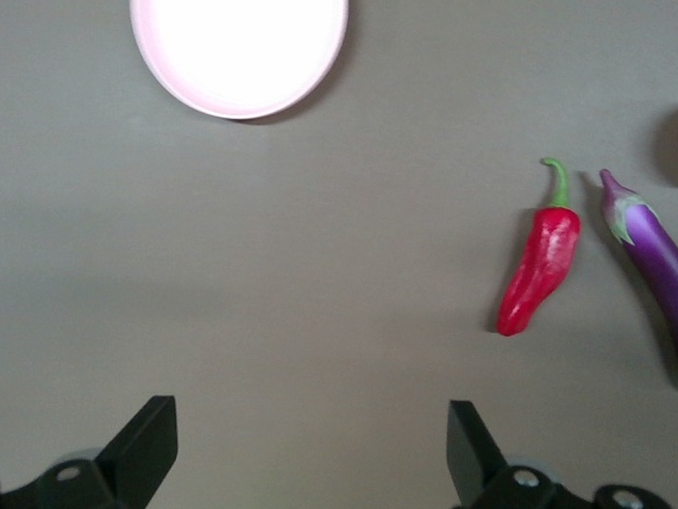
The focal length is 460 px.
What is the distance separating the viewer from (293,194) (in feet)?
1.531

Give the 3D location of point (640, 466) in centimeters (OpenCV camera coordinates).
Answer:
(32.4, 22.8, 49.0)

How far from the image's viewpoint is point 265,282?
48.7 cm

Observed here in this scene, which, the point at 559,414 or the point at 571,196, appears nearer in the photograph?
the point at 571,196

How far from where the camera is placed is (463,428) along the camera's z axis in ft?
0.424

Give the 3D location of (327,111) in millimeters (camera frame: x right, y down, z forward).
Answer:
(-11, -139, 447)

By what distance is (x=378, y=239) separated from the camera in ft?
1.537

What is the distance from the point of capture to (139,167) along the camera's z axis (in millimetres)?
476

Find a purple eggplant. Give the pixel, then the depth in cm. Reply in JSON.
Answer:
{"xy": [671, 276], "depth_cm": 41.6}

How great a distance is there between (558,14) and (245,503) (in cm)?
61.2

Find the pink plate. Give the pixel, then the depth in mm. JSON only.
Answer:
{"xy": [239, 33], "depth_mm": 433}

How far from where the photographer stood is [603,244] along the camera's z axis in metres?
0.451

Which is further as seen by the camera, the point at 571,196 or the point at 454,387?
the point at 454,387

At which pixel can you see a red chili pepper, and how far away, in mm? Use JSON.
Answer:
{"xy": [540, 265], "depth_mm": 426}

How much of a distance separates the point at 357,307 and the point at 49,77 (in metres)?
0.393

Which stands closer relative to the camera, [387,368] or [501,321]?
[501,321]

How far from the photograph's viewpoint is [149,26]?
0.430 meters

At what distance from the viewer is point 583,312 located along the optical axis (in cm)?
46.6

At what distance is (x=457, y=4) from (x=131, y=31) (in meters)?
0.315

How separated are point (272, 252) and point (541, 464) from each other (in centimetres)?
37.0
